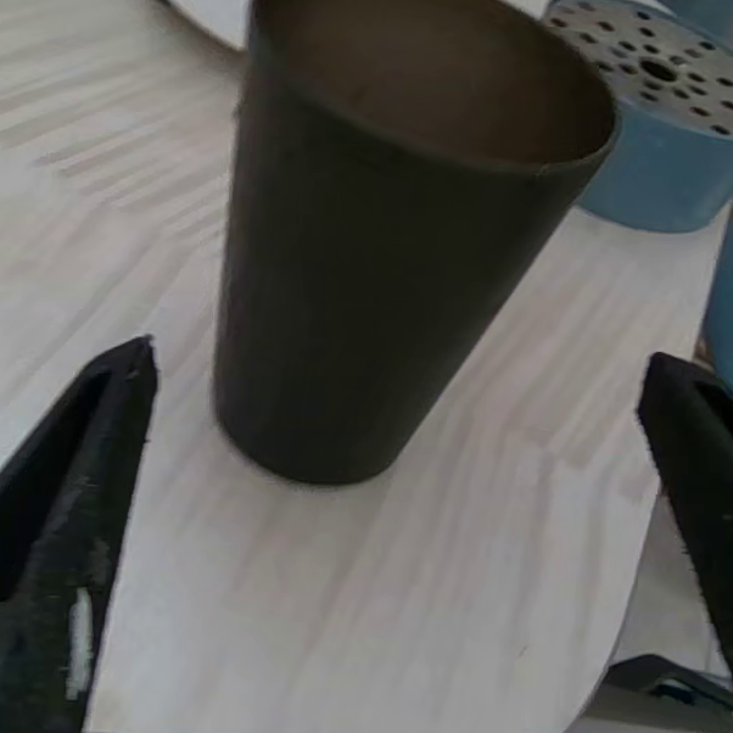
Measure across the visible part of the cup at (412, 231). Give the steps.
Real span ~ 7.0 cm
Edge pixels: (228, 208), (542, 248)
Span in the image = sqrt((542 - 228)**2 + (248 - 208)**2) = 317 px
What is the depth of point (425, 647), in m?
0.21
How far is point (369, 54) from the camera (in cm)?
19.1
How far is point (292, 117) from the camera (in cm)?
15.0
